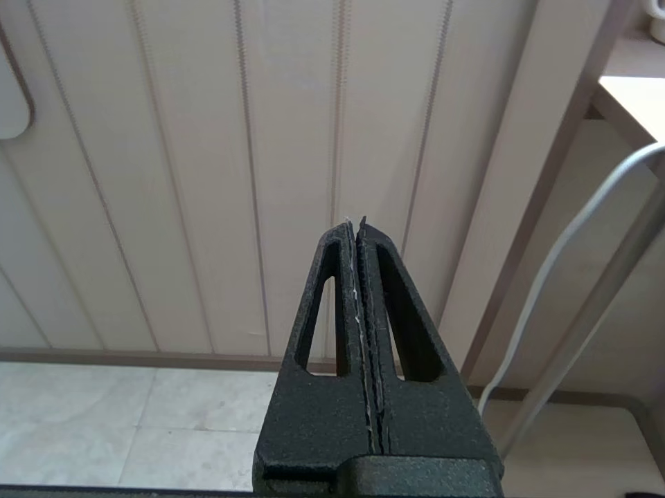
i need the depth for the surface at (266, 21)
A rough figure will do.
19 inches
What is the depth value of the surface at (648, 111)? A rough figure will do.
13 inches
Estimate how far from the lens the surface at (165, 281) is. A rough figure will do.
29 inches
